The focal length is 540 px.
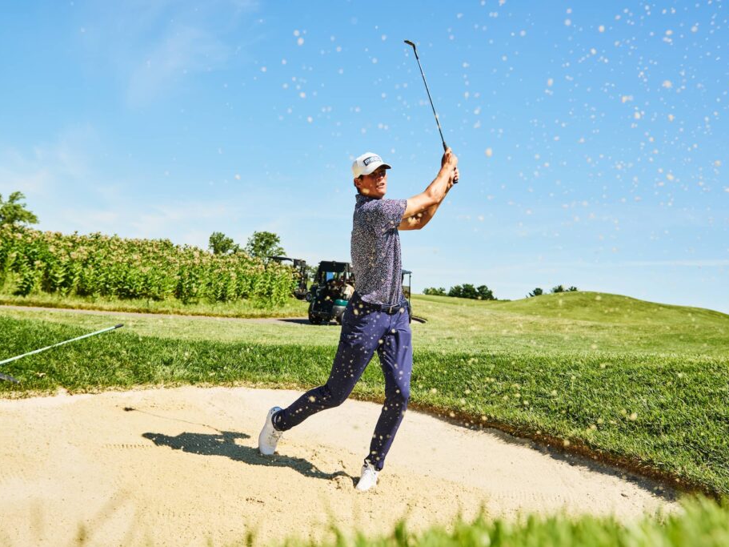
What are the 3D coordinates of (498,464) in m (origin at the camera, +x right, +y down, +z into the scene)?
(1.31, 1.87, 5.29)

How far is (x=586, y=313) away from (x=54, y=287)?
26925mm

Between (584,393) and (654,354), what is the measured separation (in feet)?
12.2

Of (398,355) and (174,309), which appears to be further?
(174,309)

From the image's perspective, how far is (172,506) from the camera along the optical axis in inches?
141

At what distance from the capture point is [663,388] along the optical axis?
264 inches

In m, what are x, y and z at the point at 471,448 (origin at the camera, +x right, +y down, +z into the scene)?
(1.13, 1.84, 5.67)

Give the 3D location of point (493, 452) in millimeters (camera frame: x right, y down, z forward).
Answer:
(1334, 1851, 5592)

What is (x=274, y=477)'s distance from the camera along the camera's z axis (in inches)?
164

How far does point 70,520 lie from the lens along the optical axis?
341 cm

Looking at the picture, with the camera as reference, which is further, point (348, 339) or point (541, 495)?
point (541, 495)

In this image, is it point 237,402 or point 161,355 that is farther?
point 161,355

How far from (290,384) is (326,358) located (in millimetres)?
1276

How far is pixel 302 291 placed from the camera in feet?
81.4

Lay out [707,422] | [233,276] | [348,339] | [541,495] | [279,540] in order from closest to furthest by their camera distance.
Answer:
1. [279,540]
2. [348,339]
3. [541,495]
4. [707,422]
5. [233,276]

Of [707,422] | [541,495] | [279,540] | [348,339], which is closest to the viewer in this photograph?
[279,540]

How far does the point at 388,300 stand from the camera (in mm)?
3816

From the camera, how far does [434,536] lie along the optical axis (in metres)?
1.38

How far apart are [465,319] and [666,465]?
2022 centimetres

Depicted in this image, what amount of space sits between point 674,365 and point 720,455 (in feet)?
8.21

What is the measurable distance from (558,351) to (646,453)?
608 centimetres

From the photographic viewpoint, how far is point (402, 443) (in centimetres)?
562

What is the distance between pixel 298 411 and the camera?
4.37 meters
